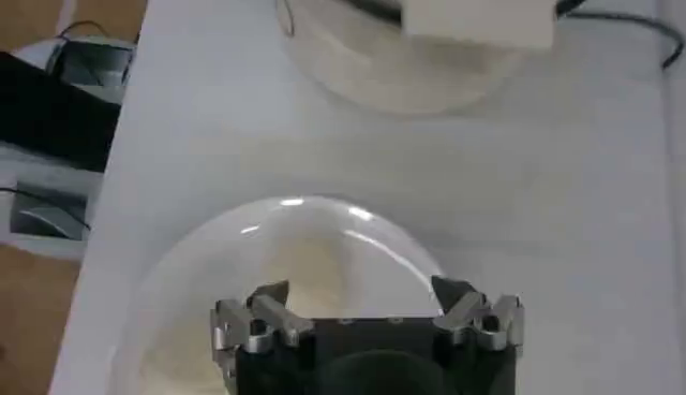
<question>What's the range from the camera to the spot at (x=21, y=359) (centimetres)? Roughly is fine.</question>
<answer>97 cm</answer>
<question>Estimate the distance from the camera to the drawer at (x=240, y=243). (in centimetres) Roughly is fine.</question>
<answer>Not visible</answer>
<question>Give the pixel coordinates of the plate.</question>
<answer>(x=215, y=258)</answer>
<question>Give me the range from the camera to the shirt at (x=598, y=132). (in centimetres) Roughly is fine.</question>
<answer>Not in the image</answer>
